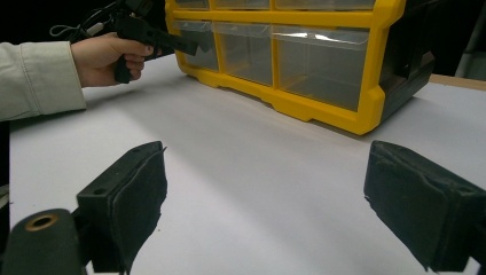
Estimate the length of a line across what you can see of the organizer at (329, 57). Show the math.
True size ~ 40.1 cm
Opposite edges: (179, 67), (432, 67)
Size in the image = 432 - 179 = 253 px
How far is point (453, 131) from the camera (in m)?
0.26
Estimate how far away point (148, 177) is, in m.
0.08
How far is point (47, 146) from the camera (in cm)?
31.0
